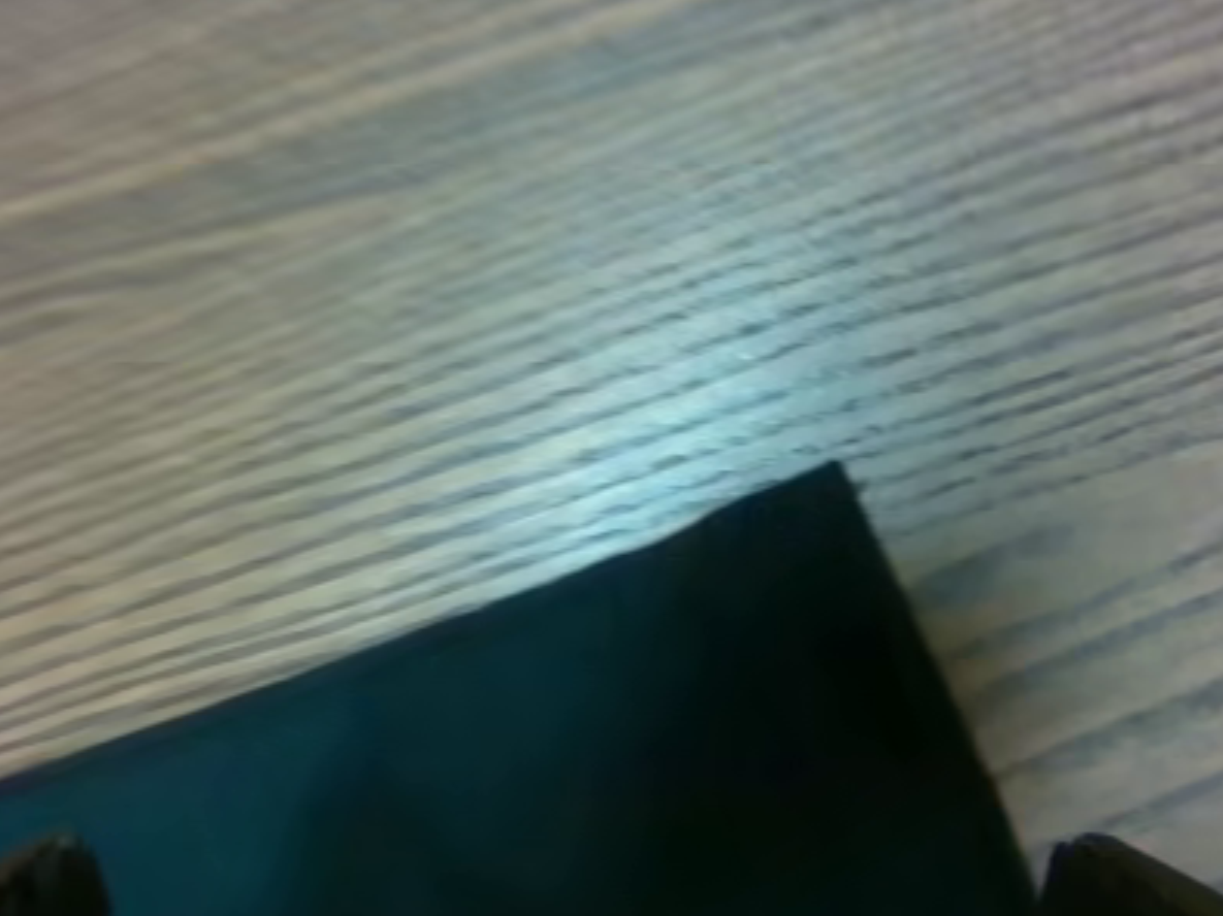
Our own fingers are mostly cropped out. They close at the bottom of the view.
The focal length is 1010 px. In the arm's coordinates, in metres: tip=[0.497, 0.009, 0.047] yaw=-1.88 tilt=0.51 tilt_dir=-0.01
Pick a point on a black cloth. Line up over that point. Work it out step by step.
Black cloth: at (589, 843)
Where the gripper would land: (629, 778)
Gap right in the image ≈ -0.006 m
Gap up in the image ≈ -0.010 m
Image right, in the arm's axes = (cos(yaw), sin(yaw)) = (cos(-1.88), sin(-1.88)) = (-0.304, -0.953)
Image up, in the arm's axes = (-sin(yaw), cos(yaw)) = (0.953, -0.304)
Move = gap right × image right + gap up × image up = -0.006 × (-0.304, -0.953) + (-0.010) × (0.953, -0.304) = (-0.008, 0.009) m
Goal = tip + move = (0.497, 0.009) + (-0.008, 0.009) = (0.489, 0.018) m
Length of the move = √((-0.008)² + 0.009²) = 0.012 m
Already lined up (within 0.02 m)? 0.012 < 0.02, so yes
